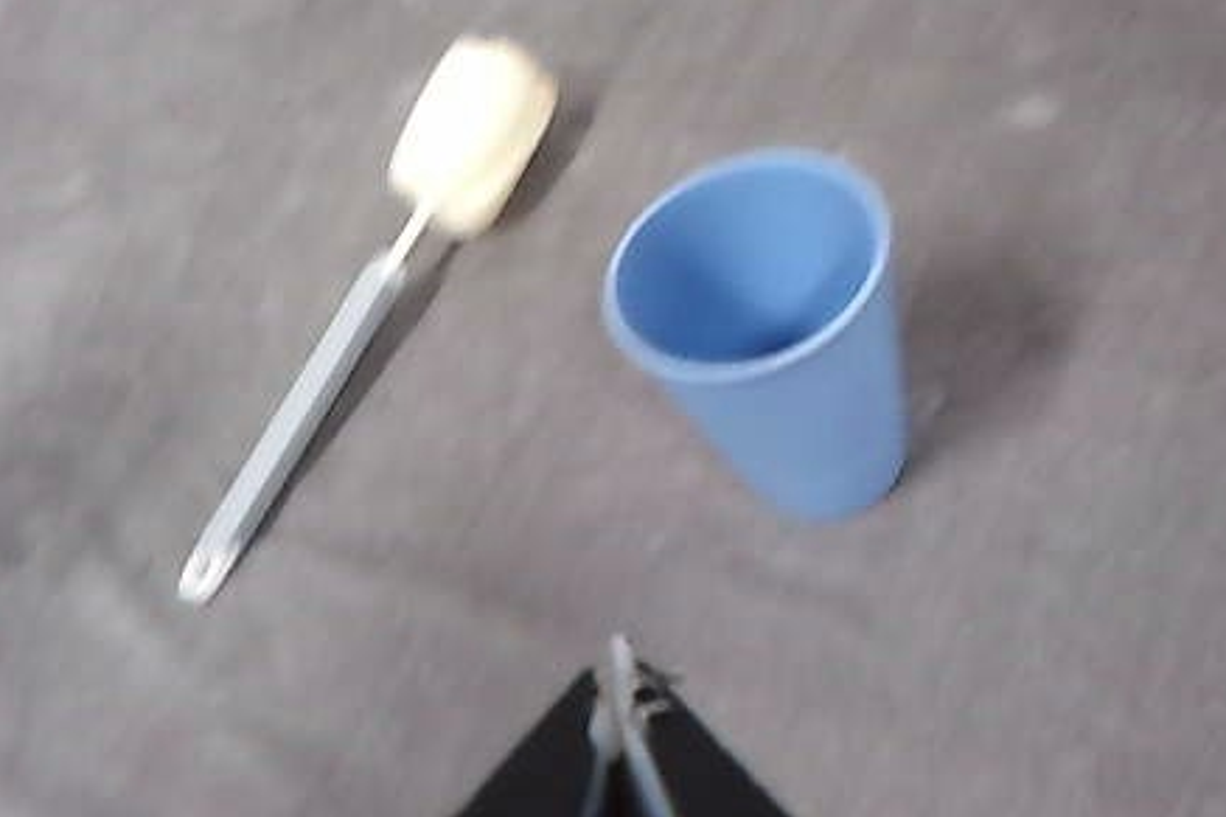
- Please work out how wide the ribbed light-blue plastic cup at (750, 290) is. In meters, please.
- 0.077 meters
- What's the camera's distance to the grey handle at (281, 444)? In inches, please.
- 20.6 inches
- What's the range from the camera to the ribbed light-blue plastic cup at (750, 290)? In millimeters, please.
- 410 millimeters
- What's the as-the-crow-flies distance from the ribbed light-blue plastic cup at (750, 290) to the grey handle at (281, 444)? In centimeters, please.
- 22.0 centimeters
